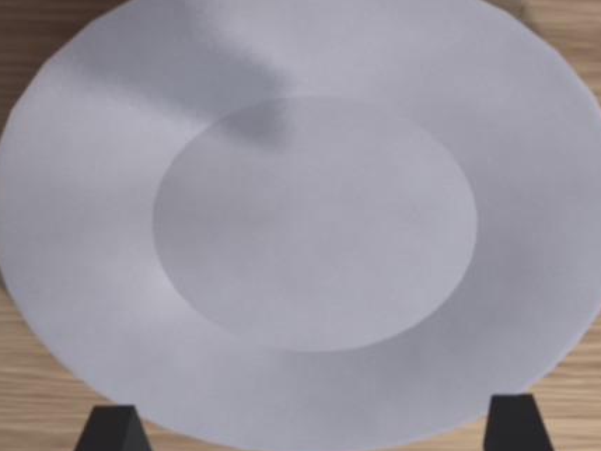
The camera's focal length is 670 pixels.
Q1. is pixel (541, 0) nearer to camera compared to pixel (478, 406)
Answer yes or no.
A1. yes

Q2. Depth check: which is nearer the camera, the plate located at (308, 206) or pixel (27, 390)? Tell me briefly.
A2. The plate located at (308, 206), I think.

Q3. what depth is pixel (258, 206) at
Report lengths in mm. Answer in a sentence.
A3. Its depth is about 180 millimeters.

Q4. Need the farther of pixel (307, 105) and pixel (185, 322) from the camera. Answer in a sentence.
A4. I'd go with pixel (185, 322).

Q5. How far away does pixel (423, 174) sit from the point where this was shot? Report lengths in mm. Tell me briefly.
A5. Roughly 173 millimeters.

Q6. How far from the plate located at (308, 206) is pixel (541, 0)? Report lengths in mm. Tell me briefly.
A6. Just about 75 millimeters.

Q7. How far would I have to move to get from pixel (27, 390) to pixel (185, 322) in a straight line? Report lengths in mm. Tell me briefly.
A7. Around 72 millimeters, point to point.

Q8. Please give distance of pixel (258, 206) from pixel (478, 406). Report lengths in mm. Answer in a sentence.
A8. They're about 97 millimeters apart.

